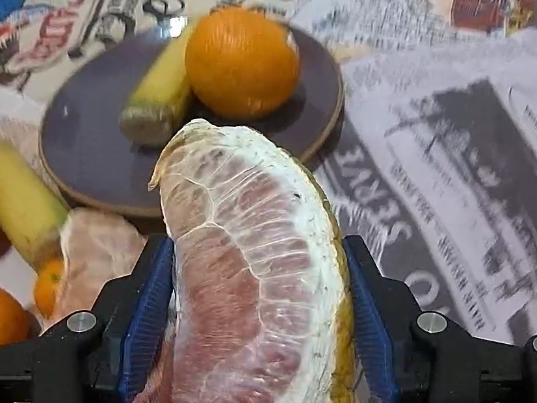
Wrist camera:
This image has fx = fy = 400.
Is the orange at pixel column 240, row 58 farther from the camera than the peeled pomelo wedge at pixel column 258, row 372, or is it the other way around?
The orange.

Could a parallel gripper set to 10 centimetres close around the orange at pixel column 240, row 58? Write 1 for yes and 0 for no.
1

How far is the banana at pixel column 30, row 214 located from the peeled pomelo wedge at pixel column 258, row 372?
~14.2 centimetres

Give me the depth of the dark round plate.
22.9 centimetres or so.

